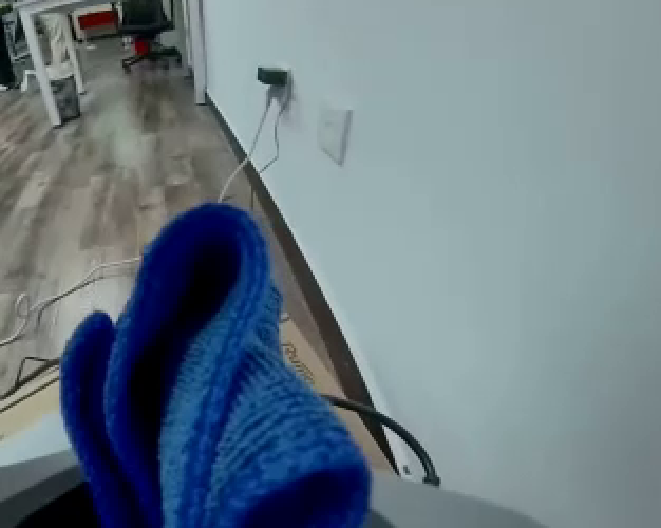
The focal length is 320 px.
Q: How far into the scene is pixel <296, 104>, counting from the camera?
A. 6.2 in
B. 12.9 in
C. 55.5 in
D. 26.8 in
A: D
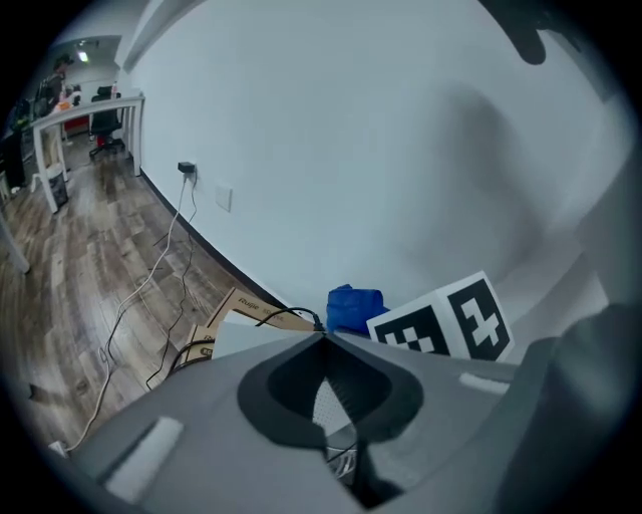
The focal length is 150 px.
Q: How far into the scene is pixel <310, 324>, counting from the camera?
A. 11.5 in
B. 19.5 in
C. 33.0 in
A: B
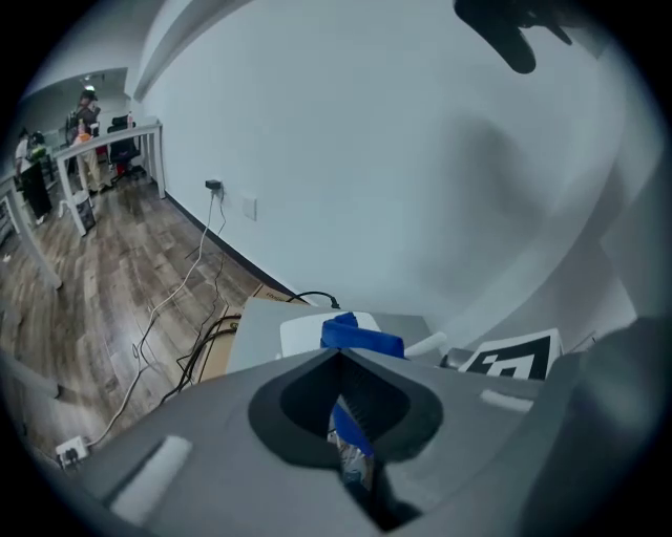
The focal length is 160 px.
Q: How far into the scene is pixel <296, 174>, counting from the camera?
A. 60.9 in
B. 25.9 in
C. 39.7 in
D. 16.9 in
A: D
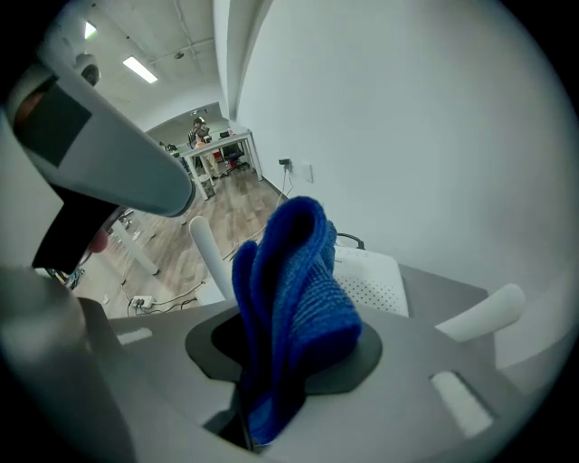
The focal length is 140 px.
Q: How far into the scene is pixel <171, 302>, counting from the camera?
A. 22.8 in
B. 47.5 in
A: A
